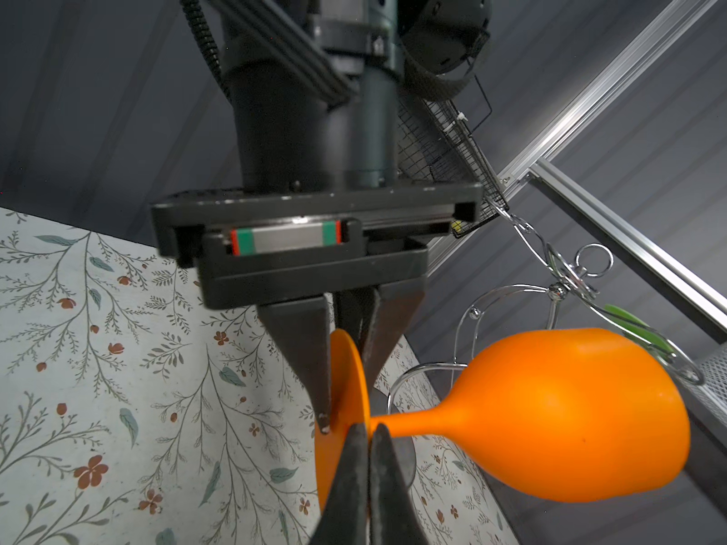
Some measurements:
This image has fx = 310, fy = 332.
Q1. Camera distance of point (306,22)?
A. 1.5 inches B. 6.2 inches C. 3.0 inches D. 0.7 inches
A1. C.

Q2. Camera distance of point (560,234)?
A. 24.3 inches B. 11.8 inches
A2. A.

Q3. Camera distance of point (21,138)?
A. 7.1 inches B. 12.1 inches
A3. B.

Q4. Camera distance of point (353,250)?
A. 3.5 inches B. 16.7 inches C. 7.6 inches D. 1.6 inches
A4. A.

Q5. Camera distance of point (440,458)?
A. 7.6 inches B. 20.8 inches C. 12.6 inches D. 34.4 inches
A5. B.

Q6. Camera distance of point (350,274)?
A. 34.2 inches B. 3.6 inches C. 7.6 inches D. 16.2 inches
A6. B.

